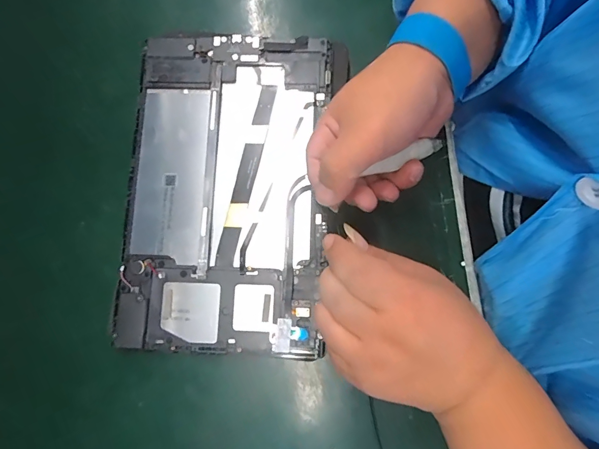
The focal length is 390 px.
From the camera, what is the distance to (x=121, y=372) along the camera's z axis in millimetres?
286

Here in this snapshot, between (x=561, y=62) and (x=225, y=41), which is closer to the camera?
(x=561, y=62)

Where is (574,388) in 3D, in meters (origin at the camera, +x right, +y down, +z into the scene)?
(0.157, 0.094, 0.218)

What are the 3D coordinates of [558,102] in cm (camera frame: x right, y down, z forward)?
(13.9, -6.5, 20.4)

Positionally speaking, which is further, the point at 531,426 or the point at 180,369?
the point at 180,369

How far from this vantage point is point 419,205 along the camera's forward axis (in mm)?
300

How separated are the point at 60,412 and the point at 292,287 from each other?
0.191m

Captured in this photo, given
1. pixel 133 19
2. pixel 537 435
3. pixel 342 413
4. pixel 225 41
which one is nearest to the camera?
pixel 537 435

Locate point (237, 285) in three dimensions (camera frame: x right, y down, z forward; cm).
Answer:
(-4.5, 4.3, 27.9)

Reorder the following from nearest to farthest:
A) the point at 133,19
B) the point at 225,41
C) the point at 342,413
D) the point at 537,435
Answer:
the point at 537,435, the point at 342,413, the point at 225,41, the point at 133,19

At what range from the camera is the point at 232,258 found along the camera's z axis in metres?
0.282

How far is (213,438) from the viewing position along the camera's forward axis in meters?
0.281

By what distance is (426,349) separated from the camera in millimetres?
197

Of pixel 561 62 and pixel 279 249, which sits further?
pixel 279 249

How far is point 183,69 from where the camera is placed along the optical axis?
30.5 centimetres

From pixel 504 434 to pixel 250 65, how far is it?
0.291m

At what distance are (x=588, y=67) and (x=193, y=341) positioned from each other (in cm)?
28.4

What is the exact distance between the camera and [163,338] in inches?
10.84

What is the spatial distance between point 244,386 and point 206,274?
88mm

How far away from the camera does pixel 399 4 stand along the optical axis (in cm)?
25.6

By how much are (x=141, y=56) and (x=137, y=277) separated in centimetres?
17.4

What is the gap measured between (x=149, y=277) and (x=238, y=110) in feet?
0.465

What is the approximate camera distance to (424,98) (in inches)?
8.42
